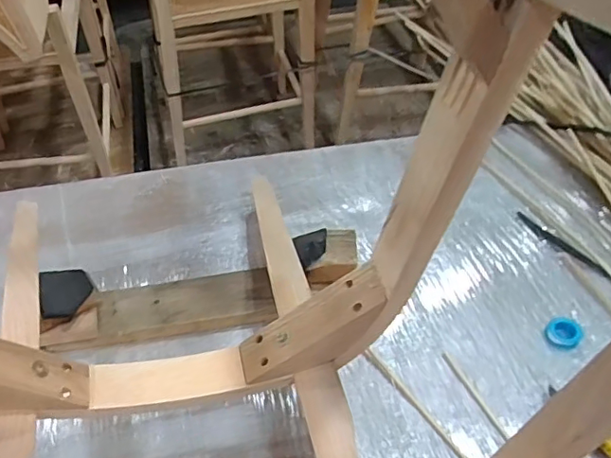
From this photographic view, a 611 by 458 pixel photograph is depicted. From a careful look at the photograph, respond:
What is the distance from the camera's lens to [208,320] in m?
0.770

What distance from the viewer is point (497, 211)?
3.185 feet

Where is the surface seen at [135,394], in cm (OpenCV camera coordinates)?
(-18.8, 18.3, 57.4)

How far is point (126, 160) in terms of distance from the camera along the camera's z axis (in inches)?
80.34

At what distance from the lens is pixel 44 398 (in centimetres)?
51.1

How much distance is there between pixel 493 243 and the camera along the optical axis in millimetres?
913

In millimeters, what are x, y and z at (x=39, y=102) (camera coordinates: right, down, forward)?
(-1185, -561, 2379)

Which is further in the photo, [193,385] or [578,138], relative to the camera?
[578,138]

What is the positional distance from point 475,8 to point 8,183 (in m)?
1.965

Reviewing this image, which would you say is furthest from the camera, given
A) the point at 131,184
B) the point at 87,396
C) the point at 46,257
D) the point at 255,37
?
the point at 255,37

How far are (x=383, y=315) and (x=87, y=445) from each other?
0.408 metres

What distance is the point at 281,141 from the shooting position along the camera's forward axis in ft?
6.995

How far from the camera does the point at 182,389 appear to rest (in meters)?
0.587

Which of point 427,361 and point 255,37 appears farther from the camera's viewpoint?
point 255,37

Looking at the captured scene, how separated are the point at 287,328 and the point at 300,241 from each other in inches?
9.00

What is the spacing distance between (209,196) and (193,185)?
38 mm

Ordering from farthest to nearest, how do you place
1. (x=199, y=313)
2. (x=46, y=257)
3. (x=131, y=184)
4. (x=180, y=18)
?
(x=180, y=18) > (x=131, y=184) > (x=46, y=257) > (x=199, y=313)

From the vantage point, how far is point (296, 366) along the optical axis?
0.578m

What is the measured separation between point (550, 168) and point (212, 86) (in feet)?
5.261

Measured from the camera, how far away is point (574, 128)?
3.422ft

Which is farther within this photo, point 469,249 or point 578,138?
point 578,138

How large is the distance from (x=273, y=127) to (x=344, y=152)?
43.35 inches

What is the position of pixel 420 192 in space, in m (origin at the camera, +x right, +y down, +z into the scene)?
(0.090, -0.027, 0.475)
